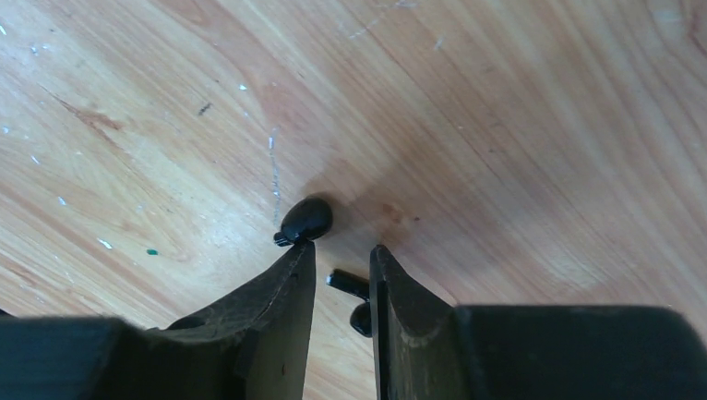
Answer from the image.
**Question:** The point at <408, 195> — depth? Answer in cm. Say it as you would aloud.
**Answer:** thirteen centimetres

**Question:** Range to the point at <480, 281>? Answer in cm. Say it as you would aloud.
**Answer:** fifteen centimetres

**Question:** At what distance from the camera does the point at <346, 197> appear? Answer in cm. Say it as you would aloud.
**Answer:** fourteen centimetres

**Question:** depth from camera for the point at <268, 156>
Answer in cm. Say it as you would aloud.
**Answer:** fourteen centimetres

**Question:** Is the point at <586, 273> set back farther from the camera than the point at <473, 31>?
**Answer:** yes

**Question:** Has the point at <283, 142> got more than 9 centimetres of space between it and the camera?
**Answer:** yes

